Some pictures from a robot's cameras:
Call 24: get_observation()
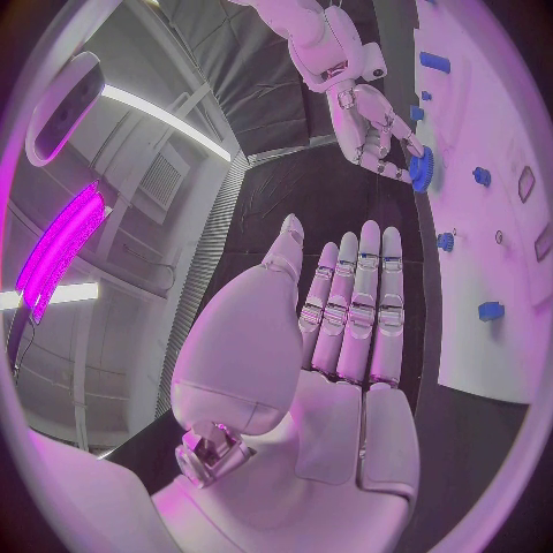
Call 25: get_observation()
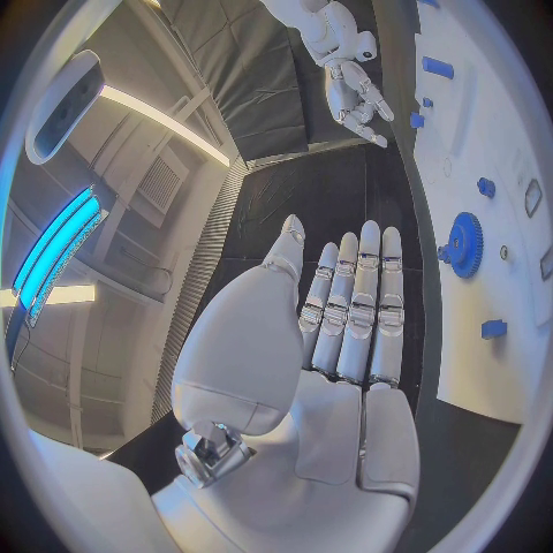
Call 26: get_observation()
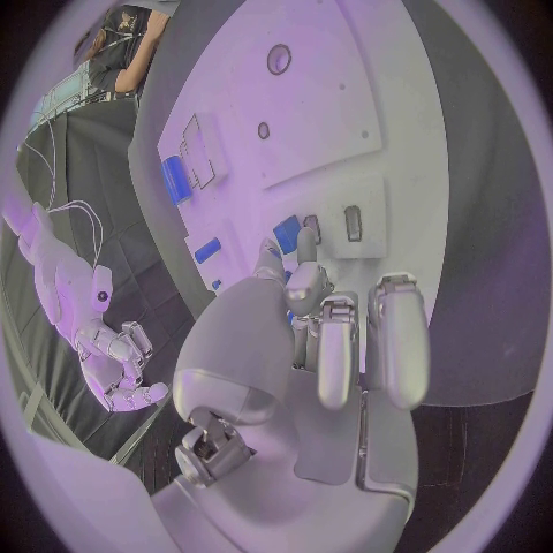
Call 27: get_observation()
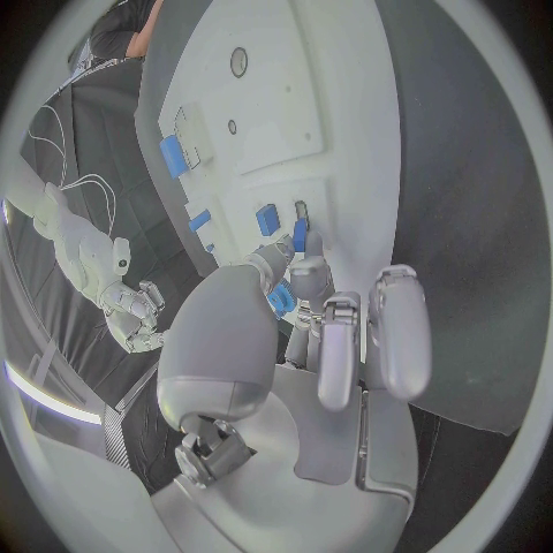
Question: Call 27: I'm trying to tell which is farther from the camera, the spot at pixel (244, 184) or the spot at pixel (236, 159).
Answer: the spot at pixel (244, 184)

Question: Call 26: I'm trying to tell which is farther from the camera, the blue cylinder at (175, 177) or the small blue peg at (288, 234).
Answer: the blue cylinder

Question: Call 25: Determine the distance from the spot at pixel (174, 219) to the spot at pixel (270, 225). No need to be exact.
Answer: around 1.6 m

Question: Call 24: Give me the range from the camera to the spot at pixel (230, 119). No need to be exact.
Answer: around 1.0 m

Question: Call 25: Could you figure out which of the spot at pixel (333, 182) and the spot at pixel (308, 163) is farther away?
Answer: the spot at pixel (308, 163)

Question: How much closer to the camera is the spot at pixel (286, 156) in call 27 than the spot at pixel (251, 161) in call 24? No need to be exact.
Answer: 1.2 m

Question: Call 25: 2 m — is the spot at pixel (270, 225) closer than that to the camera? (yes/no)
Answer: yes

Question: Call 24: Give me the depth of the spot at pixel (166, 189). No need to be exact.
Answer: around 1.7 m

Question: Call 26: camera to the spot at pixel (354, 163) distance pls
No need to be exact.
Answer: around 0.1 m

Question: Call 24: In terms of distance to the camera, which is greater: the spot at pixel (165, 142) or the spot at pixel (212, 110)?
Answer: the spot at pixel (212, 110)

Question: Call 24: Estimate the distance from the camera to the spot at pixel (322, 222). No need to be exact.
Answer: around 0.8 m

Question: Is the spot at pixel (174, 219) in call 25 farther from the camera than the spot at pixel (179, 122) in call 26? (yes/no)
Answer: yes

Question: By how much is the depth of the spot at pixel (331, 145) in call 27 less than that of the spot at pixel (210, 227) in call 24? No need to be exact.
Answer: 1.3 m

